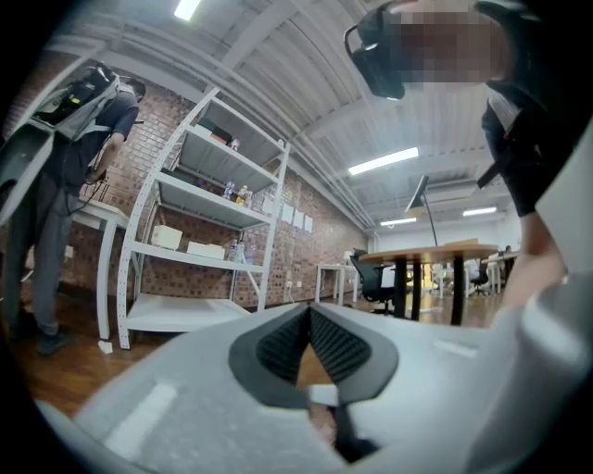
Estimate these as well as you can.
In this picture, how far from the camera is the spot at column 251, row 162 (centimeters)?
104.4
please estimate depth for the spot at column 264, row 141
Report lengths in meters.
1.249
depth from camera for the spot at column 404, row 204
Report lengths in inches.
140.9
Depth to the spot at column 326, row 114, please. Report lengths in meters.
1.773
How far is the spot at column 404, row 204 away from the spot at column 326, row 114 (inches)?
134.9
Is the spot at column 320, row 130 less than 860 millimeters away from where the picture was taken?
no
